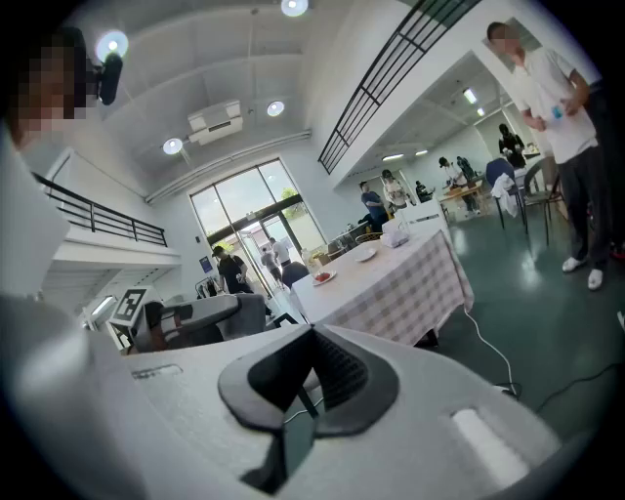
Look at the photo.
Taking depth into account, what's the distance between the surface at column 296, row 213 and the surface at column 232, row 178? Report lengths in metres. Roughly 2.55 m.
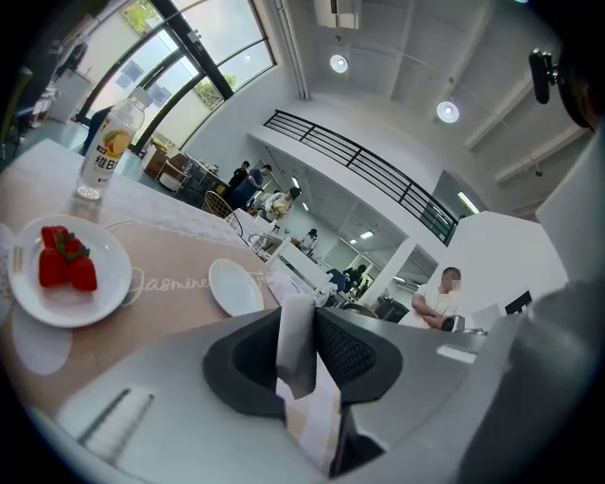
Taking depth into account, what's the distance between the surface at column 388, row 189 and the surface at column 288, row 249? Report lengths in metres. Roughly 3.19 m.
